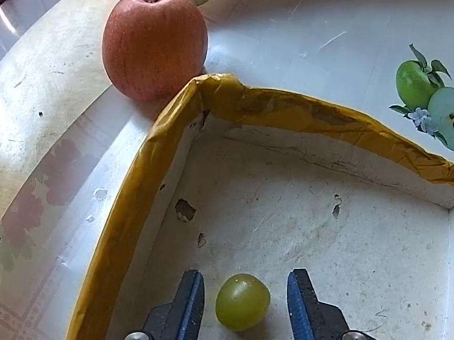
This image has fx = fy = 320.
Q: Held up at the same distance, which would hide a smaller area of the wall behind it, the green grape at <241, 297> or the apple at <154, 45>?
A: the green grape
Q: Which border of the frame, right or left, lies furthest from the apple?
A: right
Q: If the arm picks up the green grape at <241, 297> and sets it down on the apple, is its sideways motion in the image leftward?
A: yes
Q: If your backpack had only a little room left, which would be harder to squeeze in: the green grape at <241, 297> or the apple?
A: the apple
